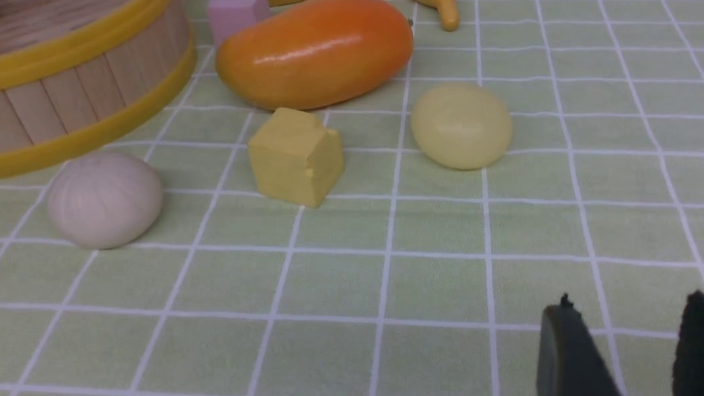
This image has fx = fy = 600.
Prompt: Say the depth of the point at 162,78.
Response: Roughly 39.3 cm from the viewpoint.

Prompt: Can you measure the point at 531,180 to the point at 473,133?
Response: 4.2 cm

Prompt: Which one is closer up, the point at 644,138 or the point at 544,283?
Response: Pretty sure it's the point at 544,283.

Prompt: What's the range from the camera to the point at 473,133?
Response: The point at 473,133 sits about 31.3 cm away.

Prompt: Need the farther of the point at 531,180 and the point at 403,297 from the camera.
Response: Farther: the point at 531,180

Prompt: Camera-to-point at 386,126 range?
Response: About 36.7 cm.

